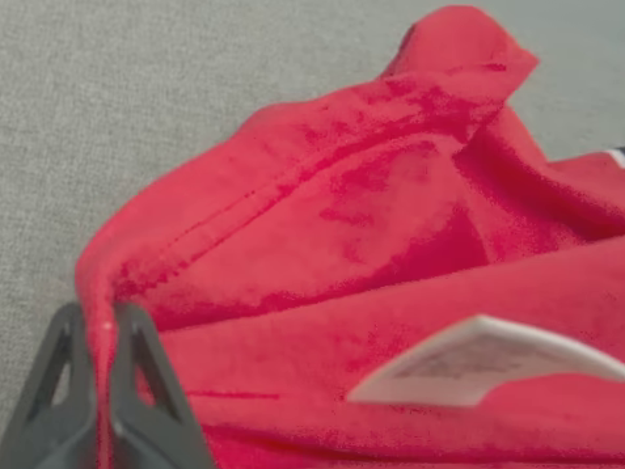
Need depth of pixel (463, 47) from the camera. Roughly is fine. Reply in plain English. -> The range from the camera to pixel (463, 47) is 22 cm.
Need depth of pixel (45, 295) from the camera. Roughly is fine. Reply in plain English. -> The range from the camera to pixel (45, 295) is 16 cm.
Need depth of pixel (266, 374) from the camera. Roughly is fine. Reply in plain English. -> The range from the camera to pixel (266, 374) is 15 cm.
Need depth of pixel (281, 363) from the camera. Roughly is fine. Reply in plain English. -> The range from the camera to pixel (281, 363) is 15 cm.
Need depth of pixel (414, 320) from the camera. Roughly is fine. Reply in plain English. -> The range from the camera to pixel (414, 320) is 16 cm.
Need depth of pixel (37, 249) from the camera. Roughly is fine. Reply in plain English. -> The range from the camera to pixel (37, 249) is 17 cm.
